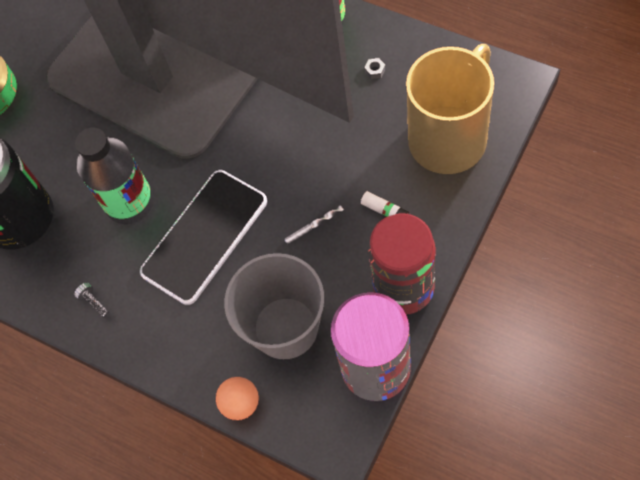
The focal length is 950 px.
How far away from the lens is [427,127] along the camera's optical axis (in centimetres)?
91.3

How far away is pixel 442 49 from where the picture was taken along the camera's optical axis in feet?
3.023

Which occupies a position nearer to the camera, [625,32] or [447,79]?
[447,79]

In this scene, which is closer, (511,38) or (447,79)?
(447,79)

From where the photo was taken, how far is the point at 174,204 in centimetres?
100.4

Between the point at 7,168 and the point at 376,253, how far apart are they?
1.195ft

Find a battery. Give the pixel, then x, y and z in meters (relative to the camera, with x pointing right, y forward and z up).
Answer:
(381, 205), at (0.063, 0.963, 0.035)

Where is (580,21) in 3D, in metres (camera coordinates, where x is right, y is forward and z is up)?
(0.556, 2.017, 0.466)

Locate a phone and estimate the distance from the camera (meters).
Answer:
[203, 237], 0.975 meters

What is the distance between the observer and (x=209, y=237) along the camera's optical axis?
38.36 inches

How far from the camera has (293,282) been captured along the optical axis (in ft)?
2.995

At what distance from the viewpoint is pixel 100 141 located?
892 millimetres

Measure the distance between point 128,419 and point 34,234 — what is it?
2.777 ft

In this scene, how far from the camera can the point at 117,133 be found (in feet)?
3.435

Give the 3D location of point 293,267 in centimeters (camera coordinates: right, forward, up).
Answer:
(-2.5, 88.9, -2.6)

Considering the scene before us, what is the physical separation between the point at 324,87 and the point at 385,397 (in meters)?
0.295

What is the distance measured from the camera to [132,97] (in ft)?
3.454

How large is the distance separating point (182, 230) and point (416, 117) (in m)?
0.268

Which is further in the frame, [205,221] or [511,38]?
[511,38]
